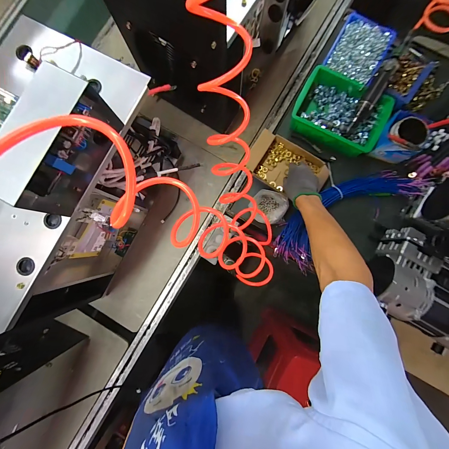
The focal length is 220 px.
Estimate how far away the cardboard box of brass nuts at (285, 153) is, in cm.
66.3
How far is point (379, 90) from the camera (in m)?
0.596
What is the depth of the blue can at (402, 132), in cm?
62.8
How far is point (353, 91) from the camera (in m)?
0.635
